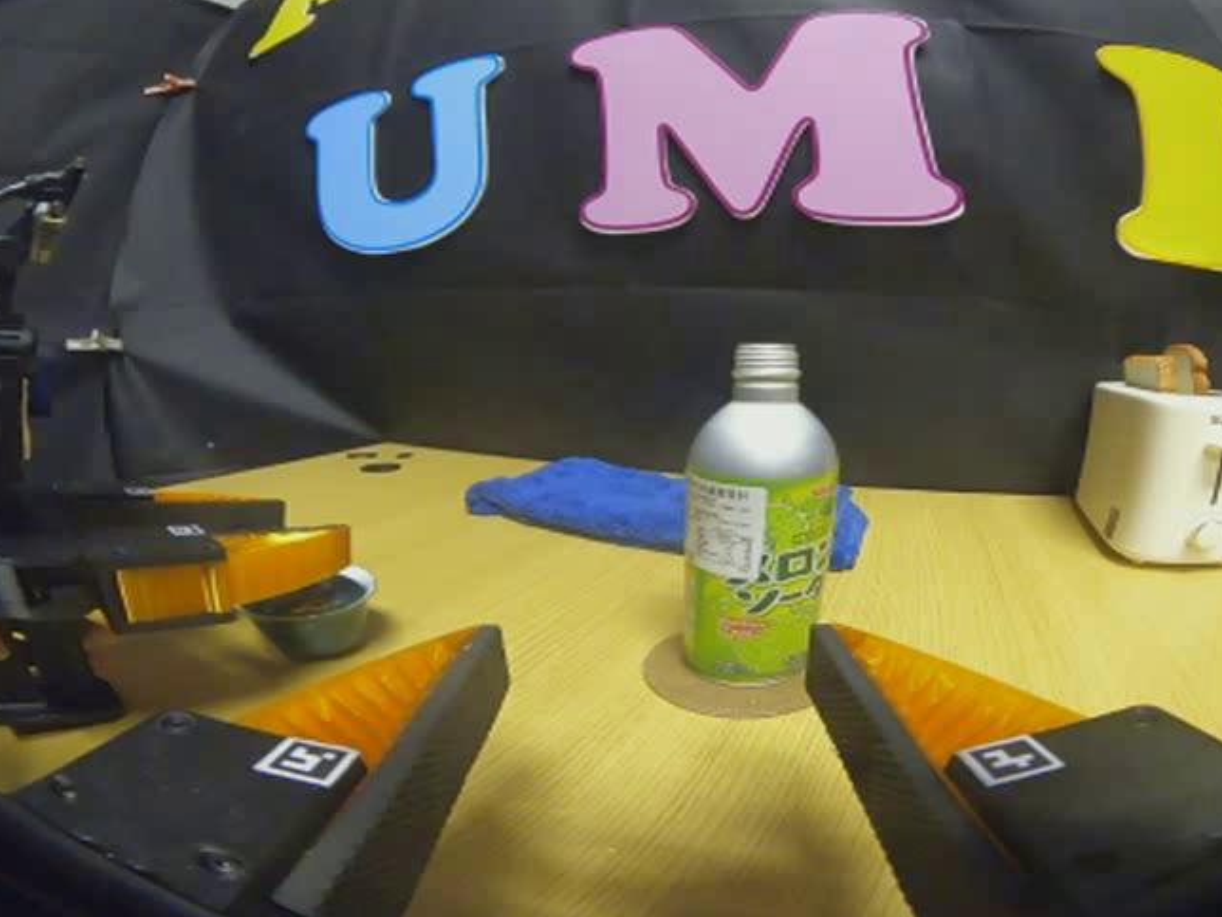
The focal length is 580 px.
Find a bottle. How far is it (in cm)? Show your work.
Location: (759, 456)
Edges: (686, 512), (836, 516)
Apparent size = sqrt((836 - 686)^2 + (516 - 512)^2) = 150 px
Actual size: about 6.3 cm
Distance from the camera = focal length * actual size / apparent size = 580 * 6.3 / 150 = 24.4 cm
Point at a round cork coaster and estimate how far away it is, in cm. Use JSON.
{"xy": [735, 703], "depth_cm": 23.0}
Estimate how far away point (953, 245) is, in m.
0.438
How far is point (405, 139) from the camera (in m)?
0.539
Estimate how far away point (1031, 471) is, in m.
0.495
